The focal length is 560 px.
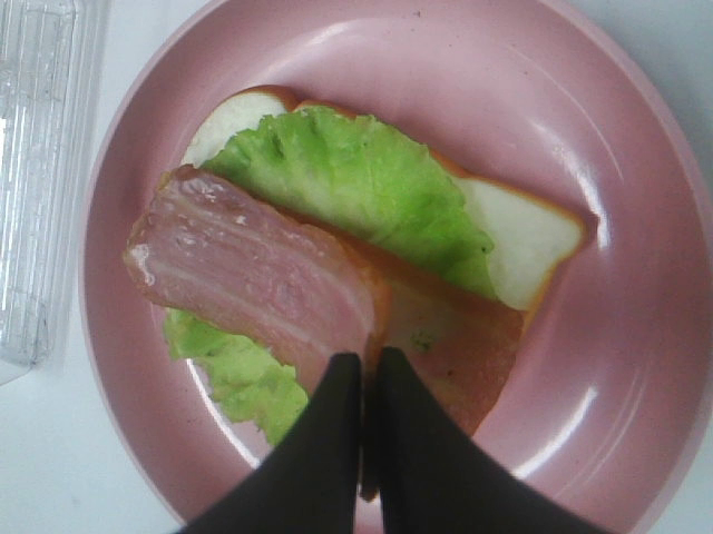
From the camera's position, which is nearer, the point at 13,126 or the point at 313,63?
the point at 313,63

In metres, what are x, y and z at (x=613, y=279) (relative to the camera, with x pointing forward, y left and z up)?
(0.164, -0.075, -0.010)

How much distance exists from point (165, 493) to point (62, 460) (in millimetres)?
90

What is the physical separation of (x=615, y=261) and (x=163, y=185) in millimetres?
145

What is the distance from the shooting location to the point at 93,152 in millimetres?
245

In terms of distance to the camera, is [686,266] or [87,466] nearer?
[686,266]

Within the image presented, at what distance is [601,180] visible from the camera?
162 millimetres

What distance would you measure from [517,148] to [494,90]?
19 mm

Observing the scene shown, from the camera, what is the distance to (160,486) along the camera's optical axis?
205mm

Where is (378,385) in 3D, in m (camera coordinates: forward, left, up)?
(0.102, -0.004, -0.026)

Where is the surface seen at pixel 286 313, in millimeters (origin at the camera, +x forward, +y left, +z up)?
(156, 20, -19)

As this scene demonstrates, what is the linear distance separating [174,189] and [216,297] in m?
0.040

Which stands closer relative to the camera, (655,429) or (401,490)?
(401,490)

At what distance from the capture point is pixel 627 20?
168 mm

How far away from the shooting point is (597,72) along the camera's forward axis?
0.484 feet

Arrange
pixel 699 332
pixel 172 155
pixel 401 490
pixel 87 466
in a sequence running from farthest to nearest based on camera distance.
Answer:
pixel 87 466, pixel 172 155, pixel 699 332, pixel 401 490

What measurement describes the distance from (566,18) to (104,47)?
0.619 ft

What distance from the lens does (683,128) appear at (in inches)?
6.51

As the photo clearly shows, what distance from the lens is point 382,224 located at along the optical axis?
17.0cm

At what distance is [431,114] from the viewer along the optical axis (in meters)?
0.184

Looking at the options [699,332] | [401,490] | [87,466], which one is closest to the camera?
[401,490]

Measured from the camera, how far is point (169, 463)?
210 mm

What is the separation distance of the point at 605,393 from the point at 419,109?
4.14 inches
